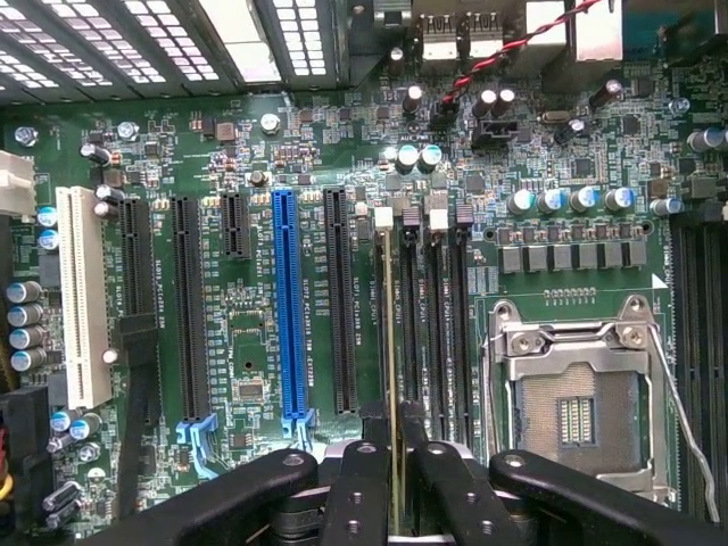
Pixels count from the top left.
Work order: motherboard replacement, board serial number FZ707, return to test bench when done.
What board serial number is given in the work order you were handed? FZ707
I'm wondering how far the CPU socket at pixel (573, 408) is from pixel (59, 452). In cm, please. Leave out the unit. 21.7
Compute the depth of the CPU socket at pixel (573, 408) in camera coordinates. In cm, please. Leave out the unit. 18.6
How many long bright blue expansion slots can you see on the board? One
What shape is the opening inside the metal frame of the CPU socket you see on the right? Roughly square
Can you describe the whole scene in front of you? I'm looking down at a green computer motherboard mounted in a metal case, with expansion slots on the left and a CPU socket on the right. My black gripper reaches in from the bottom, around a thin upright board in the memory slot area. A twisted red and black wire runs across the top.
